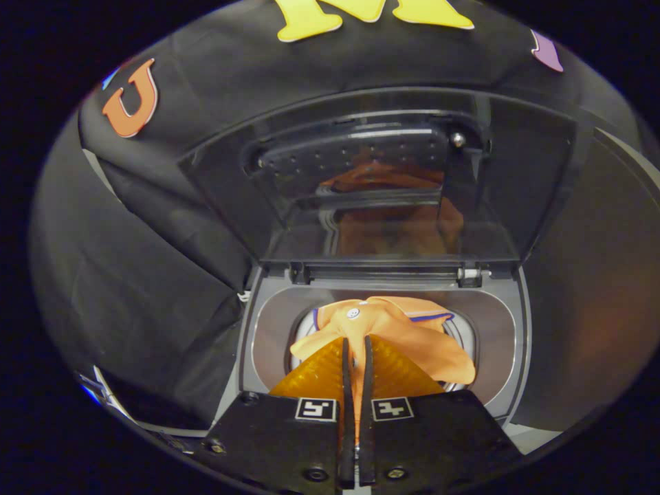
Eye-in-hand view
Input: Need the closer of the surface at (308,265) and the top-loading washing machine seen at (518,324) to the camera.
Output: The top-loading washing machine seen at (518,324).
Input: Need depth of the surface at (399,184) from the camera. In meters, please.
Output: 0.166 m.
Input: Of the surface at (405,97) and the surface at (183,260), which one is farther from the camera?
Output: The surface at (183,260).
